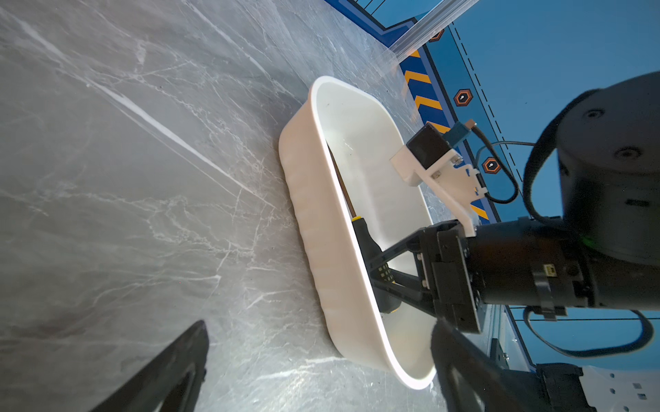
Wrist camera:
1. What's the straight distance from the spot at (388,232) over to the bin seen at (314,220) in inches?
6.2
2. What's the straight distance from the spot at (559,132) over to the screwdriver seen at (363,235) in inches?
6.7
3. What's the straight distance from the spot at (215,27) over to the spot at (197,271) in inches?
8.1
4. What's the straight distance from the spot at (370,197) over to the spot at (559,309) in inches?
7.9
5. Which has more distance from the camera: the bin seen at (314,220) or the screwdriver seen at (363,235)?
screwdriver
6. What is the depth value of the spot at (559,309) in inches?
6.0
